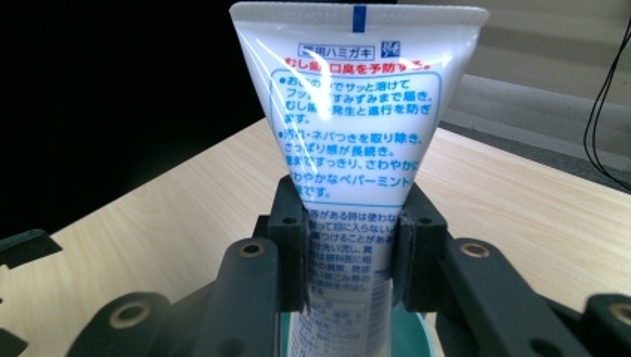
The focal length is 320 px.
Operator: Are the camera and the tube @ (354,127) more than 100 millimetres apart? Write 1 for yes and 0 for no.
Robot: 0
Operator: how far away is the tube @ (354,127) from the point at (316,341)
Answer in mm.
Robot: Somewhere around 60 millimetres.
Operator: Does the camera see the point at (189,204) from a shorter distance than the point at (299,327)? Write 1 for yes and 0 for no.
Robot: 0
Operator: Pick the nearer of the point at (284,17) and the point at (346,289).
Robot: The point at (284,17).
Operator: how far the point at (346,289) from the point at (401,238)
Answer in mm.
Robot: roughly 20 millimetres
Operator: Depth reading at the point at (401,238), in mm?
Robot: That's 83 millimetres.
